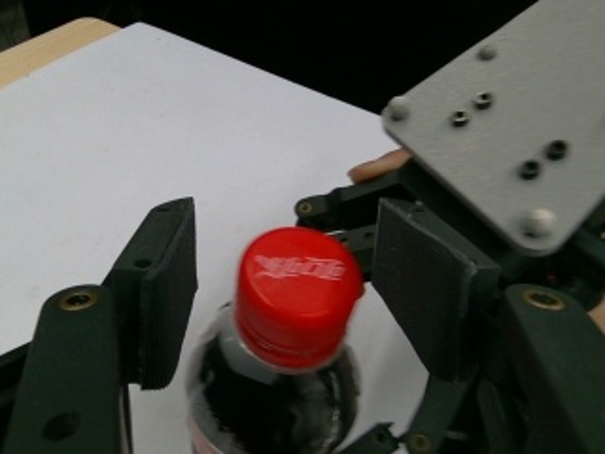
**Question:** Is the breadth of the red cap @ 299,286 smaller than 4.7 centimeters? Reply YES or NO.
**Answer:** YES

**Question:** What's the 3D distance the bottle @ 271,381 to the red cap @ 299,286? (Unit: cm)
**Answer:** 3.5 centimeters

